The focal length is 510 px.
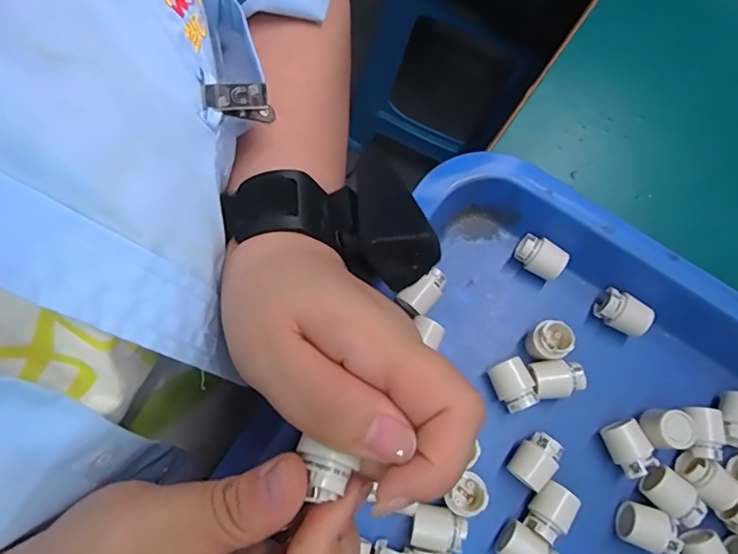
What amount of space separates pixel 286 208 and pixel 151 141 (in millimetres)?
61

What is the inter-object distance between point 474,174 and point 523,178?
27 mm

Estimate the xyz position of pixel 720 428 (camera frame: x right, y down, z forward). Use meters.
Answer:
(0.193, 0.083, 0.278)

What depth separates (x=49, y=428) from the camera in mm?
170

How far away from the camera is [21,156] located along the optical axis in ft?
0.473

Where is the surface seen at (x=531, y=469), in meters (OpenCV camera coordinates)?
(0.084, 0.099, 0.263)

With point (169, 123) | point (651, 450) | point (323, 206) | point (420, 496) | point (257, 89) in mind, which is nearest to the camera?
point (420, 496)

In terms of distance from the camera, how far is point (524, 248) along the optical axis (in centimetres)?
30.2

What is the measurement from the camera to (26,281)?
147 millimetres

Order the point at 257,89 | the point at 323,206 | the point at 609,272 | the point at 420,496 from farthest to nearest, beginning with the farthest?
the point at 609,272, the point at 323,206, the point at 257,89, the point at 420,496

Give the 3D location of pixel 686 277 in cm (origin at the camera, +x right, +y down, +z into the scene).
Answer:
(17.6, 0.0, 28.3)

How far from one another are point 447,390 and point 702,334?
227 millimetres

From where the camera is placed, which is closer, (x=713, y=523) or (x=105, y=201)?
(x=105, y=201)

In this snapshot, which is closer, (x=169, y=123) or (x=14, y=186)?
(x=14, y=186)

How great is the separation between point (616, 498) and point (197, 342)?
0.239m

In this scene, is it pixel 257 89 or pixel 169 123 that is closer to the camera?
pixel 169 123

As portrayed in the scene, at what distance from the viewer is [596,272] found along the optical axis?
1.002ft

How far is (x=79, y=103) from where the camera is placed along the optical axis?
0.148m

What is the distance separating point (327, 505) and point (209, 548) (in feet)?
0.121

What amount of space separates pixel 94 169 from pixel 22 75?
0.030 metres

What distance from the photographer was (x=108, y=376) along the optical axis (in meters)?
0.178

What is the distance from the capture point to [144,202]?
0.549 feet

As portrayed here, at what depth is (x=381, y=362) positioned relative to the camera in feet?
0.505
